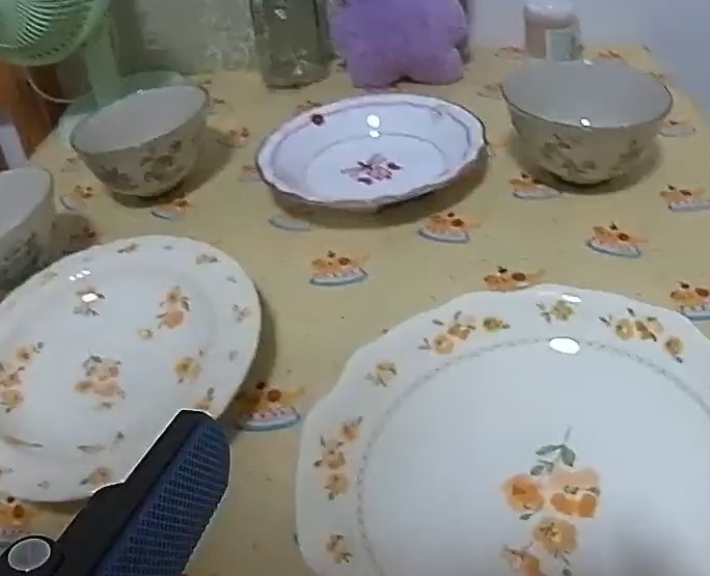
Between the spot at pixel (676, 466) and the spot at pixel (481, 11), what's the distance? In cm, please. 58.9 cm
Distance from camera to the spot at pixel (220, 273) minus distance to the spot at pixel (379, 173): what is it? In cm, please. -11.6 cm
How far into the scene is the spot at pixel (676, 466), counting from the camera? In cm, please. 25.4 cm
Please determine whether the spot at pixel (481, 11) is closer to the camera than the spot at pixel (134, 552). nope
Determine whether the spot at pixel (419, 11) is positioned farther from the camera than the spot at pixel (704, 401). yep
